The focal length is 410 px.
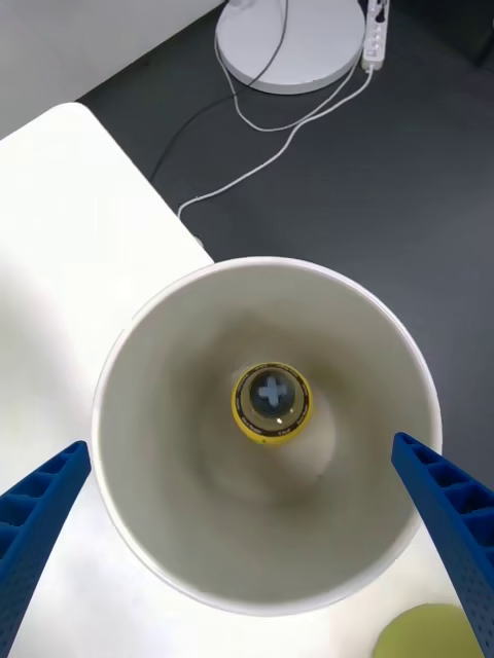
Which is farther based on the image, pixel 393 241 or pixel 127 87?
pixel 127 87

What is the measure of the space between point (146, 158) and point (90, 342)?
1.184 meters

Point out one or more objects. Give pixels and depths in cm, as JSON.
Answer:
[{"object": "bottle", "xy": [272, 401], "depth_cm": 26.0}]

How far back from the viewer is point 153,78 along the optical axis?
1.585m

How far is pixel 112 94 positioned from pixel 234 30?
1.742 feet

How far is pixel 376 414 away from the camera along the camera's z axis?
1.084 ft

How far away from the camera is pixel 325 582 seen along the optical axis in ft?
0.726

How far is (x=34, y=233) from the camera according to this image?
1.812 feet

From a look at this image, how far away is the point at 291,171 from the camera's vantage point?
140.9 cm

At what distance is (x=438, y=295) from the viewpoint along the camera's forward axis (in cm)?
123.3

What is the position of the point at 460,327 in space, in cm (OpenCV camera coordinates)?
(64.8, -1.4, 119.7)

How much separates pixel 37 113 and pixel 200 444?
1623 mm

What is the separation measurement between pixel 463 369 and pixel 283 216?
0.735 meters

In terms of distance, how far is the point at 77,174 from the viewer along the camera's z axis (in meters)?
0.575

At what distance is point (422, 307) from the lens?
4.032 feet

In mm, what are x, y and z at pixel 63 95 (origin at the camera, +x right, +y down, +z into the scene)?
(-689, -911, 1534)

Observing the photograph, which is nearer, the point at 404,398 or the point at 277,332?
the point at 404,398

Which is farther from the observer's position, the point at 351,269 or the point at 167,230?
the point at 351,269
